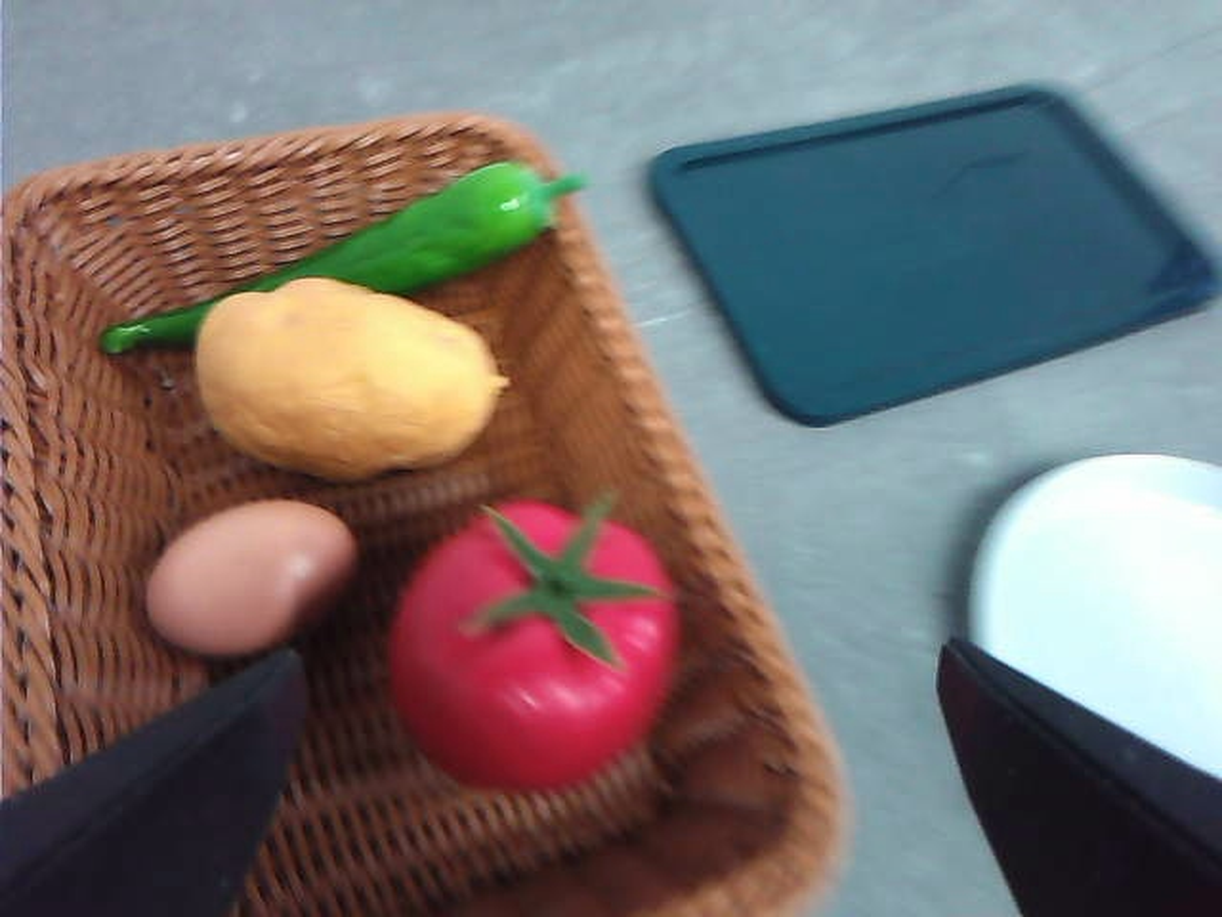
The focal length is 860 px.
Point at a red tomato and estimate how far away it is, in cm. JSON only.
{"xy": [537, 648], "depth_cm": 22.1}
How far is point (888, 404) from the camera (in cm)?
37.5
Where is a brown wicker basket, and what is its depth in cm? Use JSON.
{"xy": [96, 440], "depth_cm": 27.7}
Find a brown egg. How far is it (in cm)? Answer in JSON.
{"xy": [251, 575], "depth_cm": 25.4}
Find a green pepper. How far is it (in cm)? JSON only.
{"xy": [384, 251], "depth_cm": 31.6}
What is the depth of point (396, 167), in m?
0.33
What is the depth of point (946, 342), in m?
0.40
